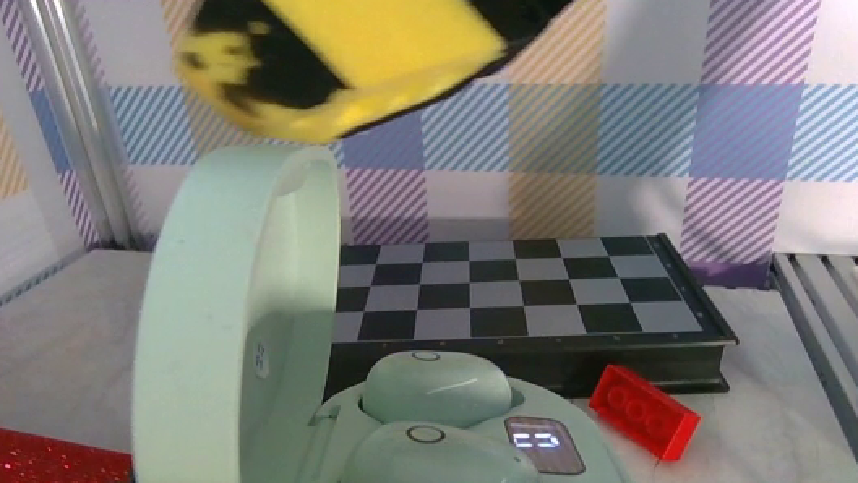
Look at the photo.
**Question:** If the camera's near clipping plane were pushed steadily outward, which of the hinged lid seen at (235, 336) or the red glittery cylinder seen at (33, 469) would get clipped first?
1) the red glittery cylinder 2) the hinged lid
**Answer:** 2

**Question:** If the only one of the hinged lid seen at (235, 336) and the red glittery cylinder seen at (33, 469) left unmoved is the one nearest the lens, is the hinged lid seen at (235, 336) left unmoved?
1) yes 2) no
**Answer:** 1

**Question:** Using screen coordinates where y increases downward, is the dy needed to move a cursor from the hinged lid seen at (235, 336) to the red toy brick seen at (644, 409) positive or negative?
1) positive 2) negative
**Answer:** 1

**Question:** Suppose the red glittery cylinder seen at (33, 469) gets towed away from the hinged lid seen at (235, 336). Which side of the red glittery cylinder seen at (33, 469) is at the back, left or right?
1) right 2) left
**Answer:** 1

